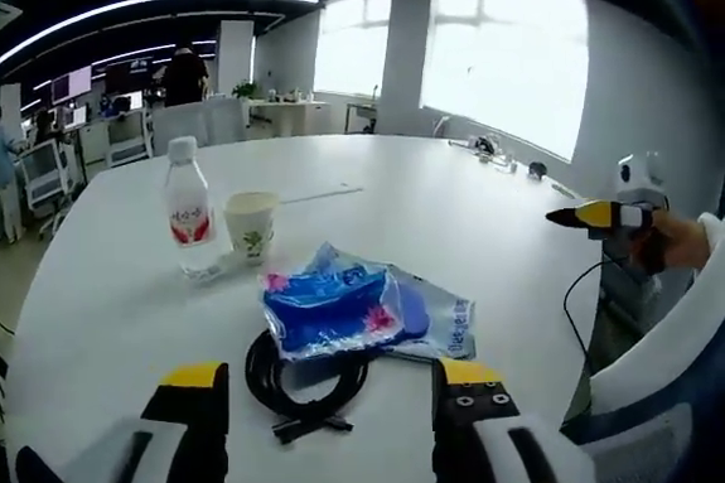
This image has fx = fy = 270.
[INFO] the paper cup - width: 2.3 inches.
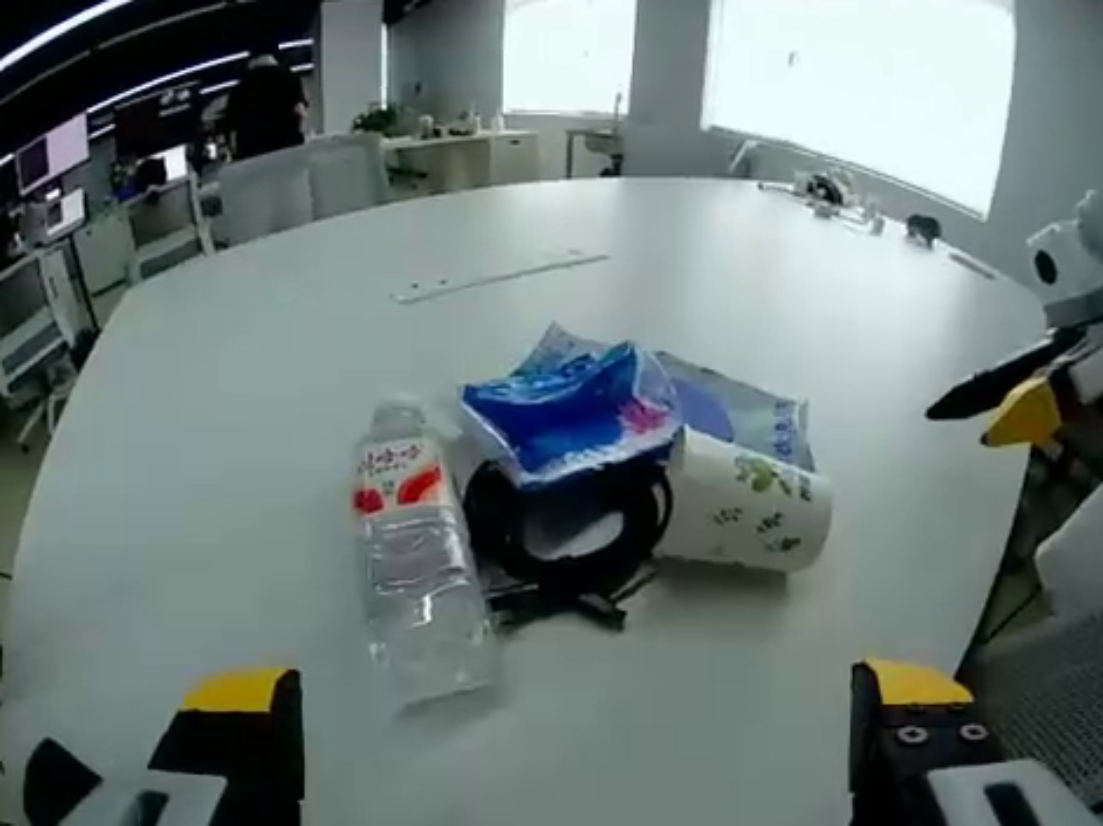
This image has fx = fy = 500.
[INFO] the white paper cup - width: 2.1 inches.
